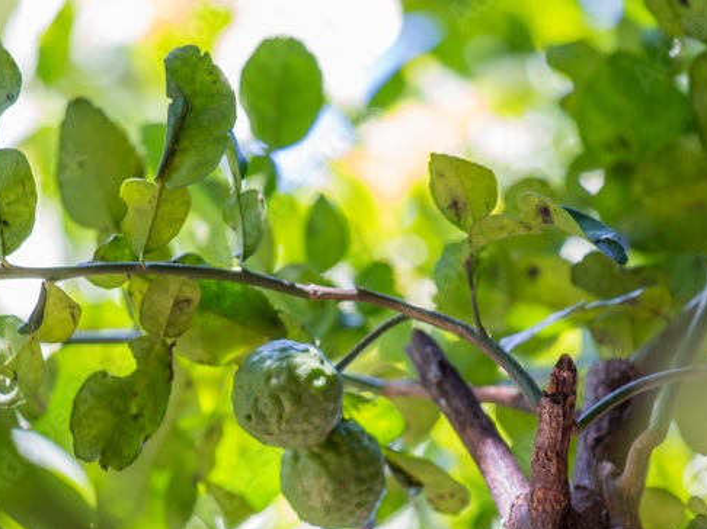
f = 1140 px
I'm trying to tell which is farther from the camera, the spot at (607, 103) or the thick brown branch located at (470, 425). spot at (607, 103)
Guess how far the green fruit on branch located at (287, 394) is from the lens. Use inches. Leave out the unit. 17.7
Estimate the distance that separates the thick brown branch located at (470, 425) and the thin twig located at (256, 284). Use inches. Leave out the unit. 4.1
How far does the spot at (467, 201) lie from the point of view of this shot (inches)? Leave out the unit. 17.8
The spot at (269, 114) is further than the spot at (296, 420) by how much (inches)? Leave out the unit. 4.5
Work out how far the thin twig located at (256, 284) is from the camera's viewpoint. Use inches. Leave out the unit. 17.8
